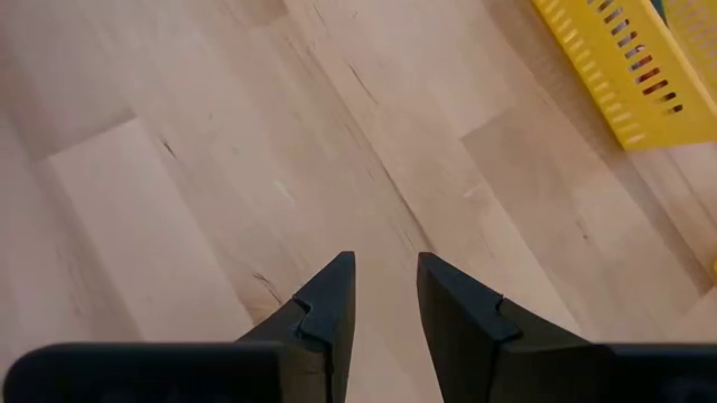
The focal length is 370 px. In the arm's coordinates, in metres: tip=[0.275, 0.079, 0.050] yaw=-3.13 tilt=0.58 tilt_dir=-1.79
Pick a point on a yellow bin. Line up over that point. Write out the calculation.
Yellow bin: pixel (651, 90)
Spot straight below the gripper: (357, 270)
Error right in the picture ≈ 0.147 m
Error up in the picture ≈ 0.090 m
Picture right, in the arm's axes = (cos(yaw), sin(yaw)) = (cos(-3.13), sin(-3.13)) = (-1.000, -0.012)
Picture up, in the arm's axes = (-sin(yaw), cos(yaw)) = (0.012, -1.000)
Move = error right × picture right + error up × picture up = 0.147 × (-1.000, -0.012) + 0.090 × (0.012, -1.000) = (-0.146, -0.092) m
Goal = tip + move = (0.275, 0.079) + (-0.146, -0.092) = (0.129, -0.013) m
Distance to move = √((-0.146)² + (-0.092)²) = 0.173 m
Lined up before moving (within 0.02 m)? 0.173 ≥ 0.02, so no
